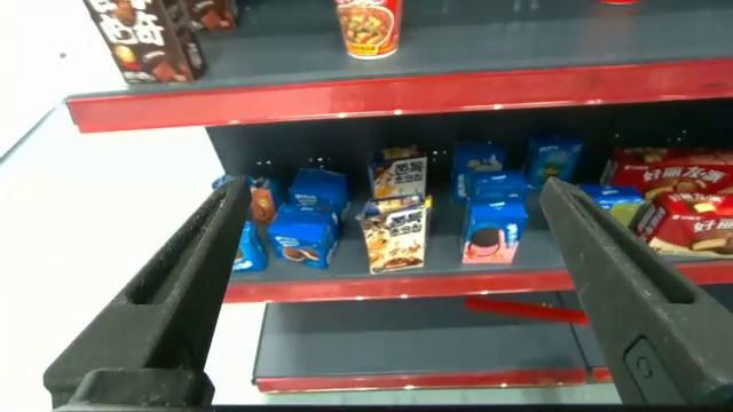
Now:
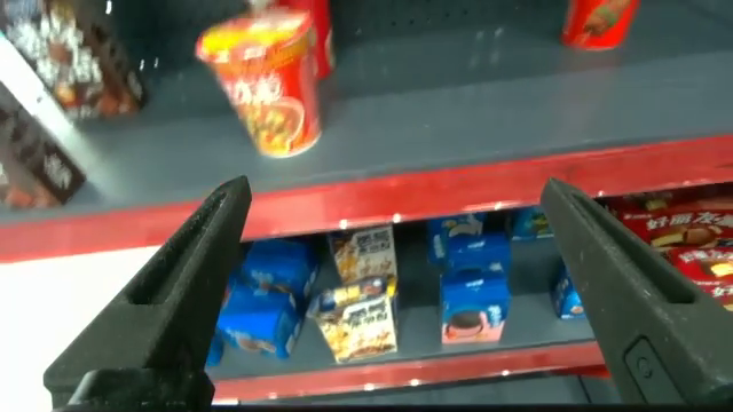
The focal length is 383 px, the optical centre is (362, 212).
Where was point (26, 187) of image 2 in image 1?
[175, 60]
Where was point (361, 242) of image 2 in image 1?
[398, 170]
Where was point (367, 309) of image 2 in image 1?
[406, 217]
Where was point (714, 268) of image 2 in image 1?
[696, 206]
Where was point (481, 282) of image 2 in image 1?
[503, 203]
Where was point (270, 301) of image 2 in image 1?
[317, 215]
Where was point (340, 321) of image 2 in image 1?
[383, 226]
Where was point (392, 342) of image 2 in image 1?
[420, 257]
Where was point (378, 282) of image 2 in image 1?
[416, 197]
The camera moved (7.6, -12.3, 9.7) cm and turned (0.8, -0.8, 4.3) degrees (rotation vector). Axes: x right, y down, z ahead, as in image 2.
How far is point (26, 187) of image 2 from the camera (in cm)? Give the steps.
Match in image 1: (175, 60)
Lens distortion: small
Without the rotation = (175, 60) rotated by (-0.8, 0.8, -4.3) degrees = (172, 81)
Disparity in x = 172 − 26 = 146 px
Pixels from centre = 172 − 362 = -190 px
Depth = (focal length × move right − pixels from centre × move ahead) / disparity = (383 × 7.6 − (-190) × 9.7) / 146 = (2910.8 − (-1843)) / 146 = 4753.8 / 146 = 32.6 cm
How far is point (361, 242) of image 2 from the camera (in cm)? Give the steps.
Match in image 1: (398, 170)
Lens distortion: small
Without the rotation = (398, 170) rotated by (-0.8, 0.8, -4.3) degrees = (400, 173)
Disparity in y = 173 − 242 = -69 px
Pixels from centre = 173 − 212 = -39 px
Depth = (focal length × move down − pixels from centre × move ahead) / disparity = (383 × (-12.3) − (-39) × 9.7) / (-69) = (-4710.9 − (-378.3)) / (-69) = -4332.6 / (-69) = 62.8 cm
